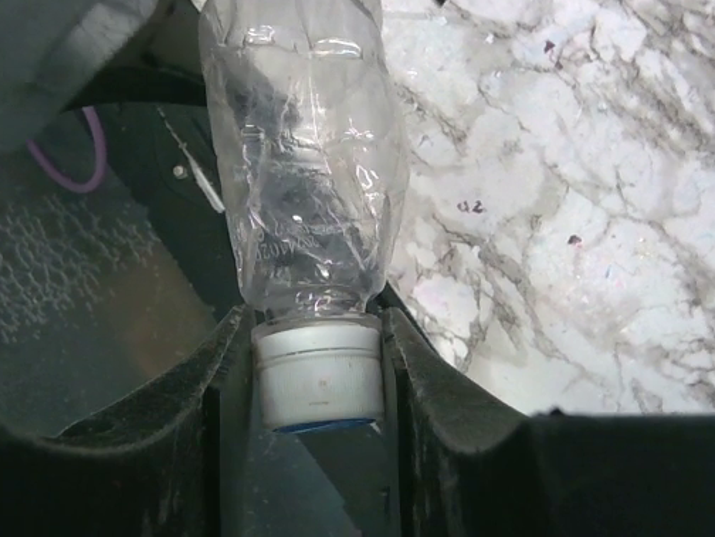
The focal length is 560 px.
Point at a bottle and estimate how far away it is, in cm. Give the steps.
Pixel: (307, 128)
Endpoints: (220, 173), (403, 142)
Apparent size = √((403 − 220)² + (173 − 142)²) = 186 px
Physical size ≈ 5.0 cm
Distance from the camera = focal length × physical size ÷ apparent size = 560 × 5.0 ÷ 186 = 15.1 cm
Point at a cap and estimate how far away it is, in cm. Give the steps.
Pixel: (319, 365)
Endpoints: (260, 381), (379, 367)
Apparent size = √((379 − 260)² + (381 − 367)²) = 120 px
Physical size ≈ 2.8 cm
Distance from the camera = focal length × physical size ÷ apparent size = 560 × 2.8 ÷ 120 = 13.1 cm
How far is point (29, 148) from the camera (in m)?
0.48
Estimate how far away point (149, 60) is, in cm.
15.7
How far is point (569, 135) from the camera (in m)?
0.43
